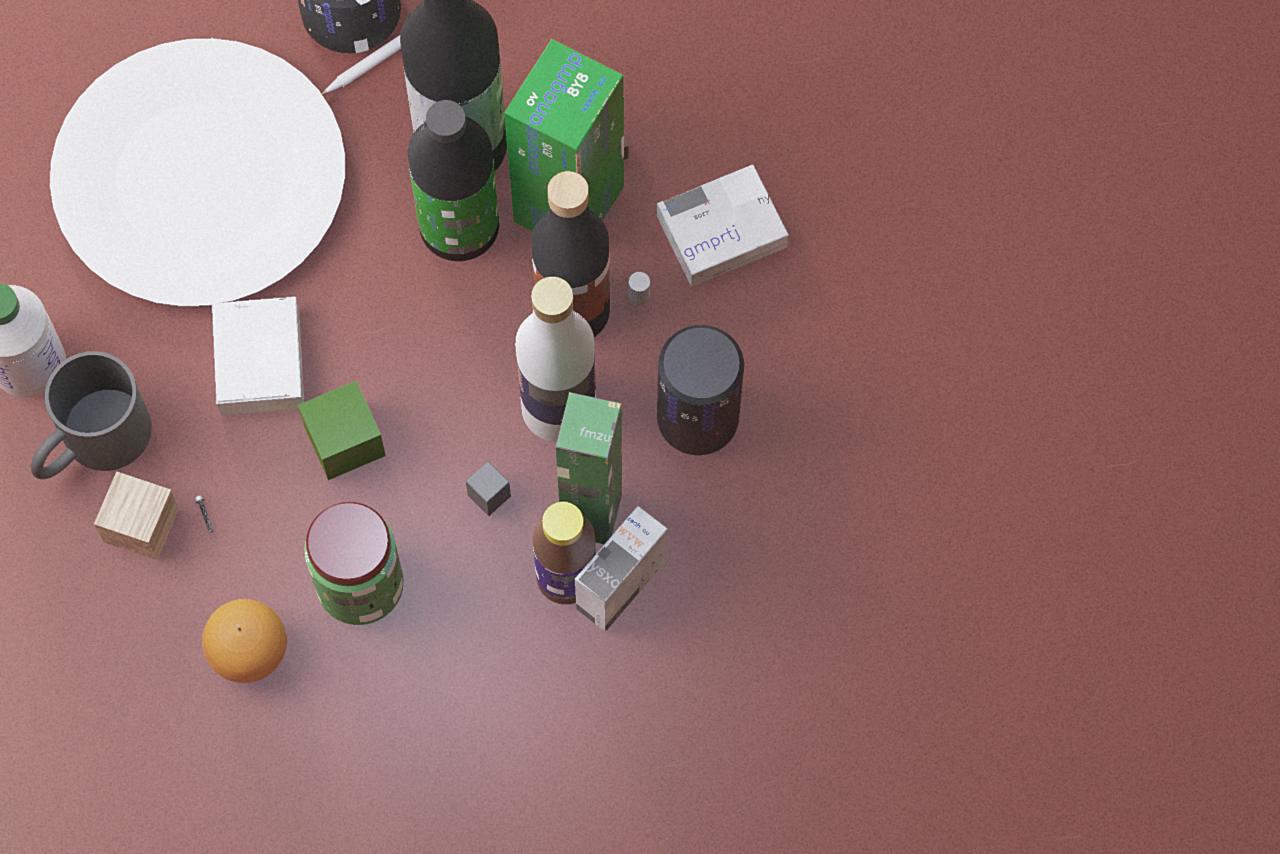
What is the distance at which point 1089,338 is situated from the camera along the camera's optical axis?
7.921ft

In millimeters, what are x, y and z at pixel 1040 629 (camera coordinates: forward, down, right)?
(2329, 159, 314)

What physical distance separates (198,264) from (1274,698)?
0.928 m

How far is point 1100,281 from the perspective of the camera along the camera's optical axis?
2.432m

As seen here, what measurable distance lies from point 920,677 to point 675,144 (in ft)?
1.627

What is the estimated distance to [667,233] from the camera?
2.435 meters

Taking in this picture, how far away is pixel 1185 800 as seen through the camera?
2282 millimetres

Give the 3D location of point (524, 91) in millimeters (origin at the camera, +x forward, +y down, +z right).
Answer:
(2264, -256, -88)

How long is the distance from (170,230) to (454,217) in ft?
0.832

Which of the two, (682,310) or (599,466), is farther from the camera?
(682,310)

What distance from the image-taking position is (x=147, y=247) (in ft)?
7.980

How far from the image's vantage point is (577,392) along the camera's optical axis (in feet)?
7.515

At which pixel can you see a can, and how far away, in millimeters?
(699, 389), 2267 millimeters

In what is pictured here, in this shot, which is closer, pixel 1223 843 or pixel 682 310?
pixel 1223 843

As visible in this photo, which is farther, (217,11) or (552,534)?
(217,11)

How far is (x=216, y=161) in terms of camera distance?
2462 millimetres

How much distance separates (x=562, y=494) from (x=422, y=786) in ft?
0.823

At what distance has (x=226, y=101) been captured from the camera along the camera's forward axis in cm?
248.0
